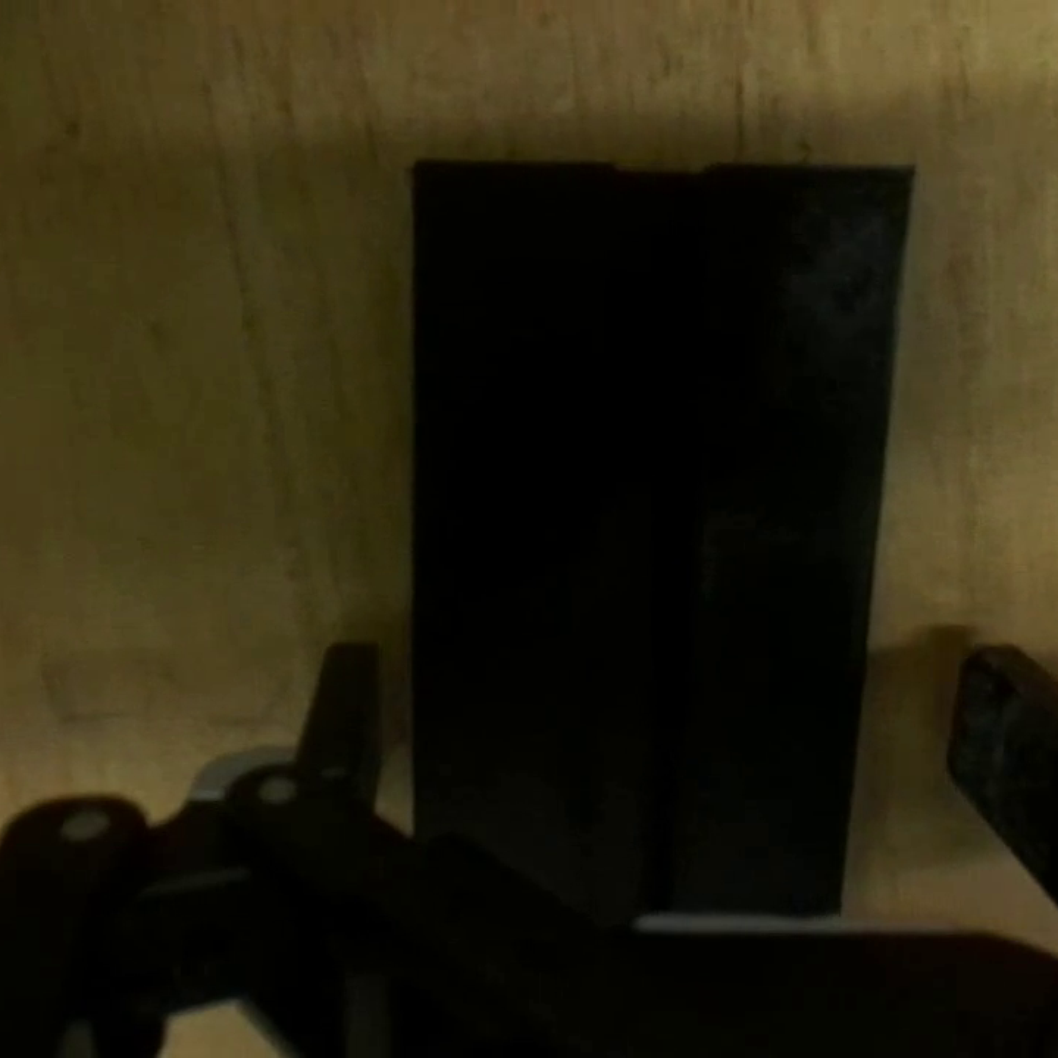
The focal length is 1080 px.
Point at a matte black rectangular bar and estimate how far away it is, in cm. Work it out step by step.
Pixel: (656, 306)
Endpoints: (653, 910), (662, 173)
Size in pixels = √((662 − 653)² + (910 − 173)²) = 737 px
Real size ≈ 10.7 cm
Depth = focal length × real size ÷ size in pixels = 1080 × 10.7 ÷ 737 = 15.7 cm
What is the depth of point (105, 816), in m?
0.106
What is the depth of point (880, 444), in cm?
14.4
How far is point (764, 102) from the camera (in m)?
0.146
